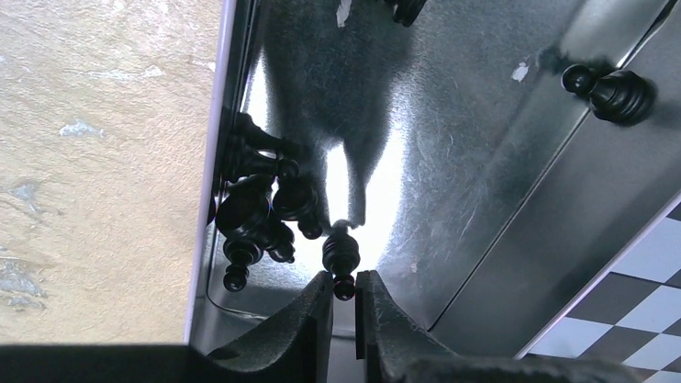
Width-wise, the lone pawn at (619, 94) comes in at 1.4 cm.
The range from the camera to the black pawn at (340, 253) is 15.7 cm.
Based on the photo, the length of the lone pawn at (619, 94) is estimated at 2.5 cm.
The distance from the camera to the metal tray at (453, 126) is 13.6 cm.
